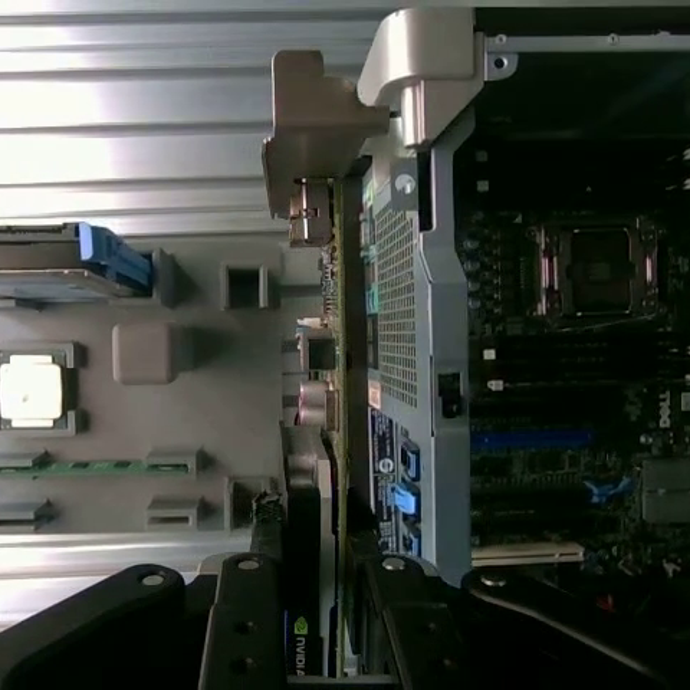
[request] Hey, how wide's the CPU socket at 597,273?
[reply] 8.6 centimeters
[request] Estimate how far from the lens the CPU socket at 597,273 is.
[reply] 39.6 centimeters
